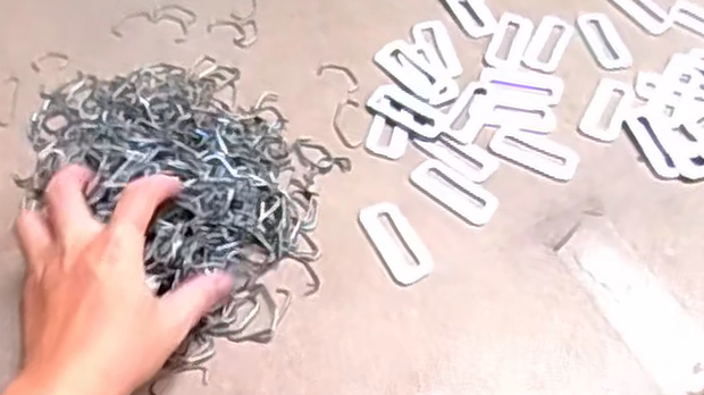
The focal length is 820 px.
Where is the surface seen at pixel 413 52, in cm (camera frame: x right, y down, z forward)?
(4.7, -11.0, 62.0)

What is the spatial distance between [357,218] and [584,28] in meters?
0.26

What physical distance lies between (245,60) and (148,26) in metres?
0.08

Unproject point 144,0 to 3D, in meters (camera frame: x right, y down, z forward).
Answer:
(-0.163, -0.155, 0.646)

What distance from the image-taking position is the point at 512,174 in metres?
0.56

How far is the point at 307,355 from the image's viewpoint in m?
0.48

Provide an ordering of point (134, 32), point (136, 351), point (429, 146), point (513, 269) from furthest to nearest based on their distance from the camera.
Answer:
point (134, 32) → point (429, 146) → point (513, 269) → point (136, 351)

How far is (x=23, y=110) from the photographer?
58.2 cm

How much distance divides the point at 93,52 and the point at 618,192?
15.40 inches

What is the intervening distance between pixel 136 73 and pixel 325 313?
23.7 centimetres

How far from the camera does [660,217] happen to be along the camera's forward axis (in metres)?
0.54

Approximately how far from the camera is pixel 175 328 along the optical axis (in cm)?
43.9

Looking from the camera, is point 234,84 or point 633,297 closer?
point 633,297

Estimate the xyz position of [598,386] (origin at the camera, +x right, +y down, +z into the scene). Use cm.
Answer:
(14.1, 10.8, 46.7)

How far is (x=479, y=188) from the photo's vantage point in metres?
0.55

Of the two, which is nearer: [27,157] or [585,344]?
[585,344]

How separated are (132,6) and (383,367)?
353 mm

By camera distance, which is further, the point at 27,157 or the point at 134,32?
the point at 134,32

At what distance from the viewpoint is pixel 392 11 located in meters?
0.65

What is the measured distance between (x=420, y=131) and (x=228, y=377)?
22.0 centimetres

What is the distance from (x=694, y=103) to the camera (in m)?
0.60

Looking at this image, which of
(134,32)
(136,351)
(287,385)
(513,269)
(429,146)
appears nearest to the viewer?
(136,351)

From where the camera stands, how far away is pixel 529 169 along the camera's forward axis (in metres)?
0.56
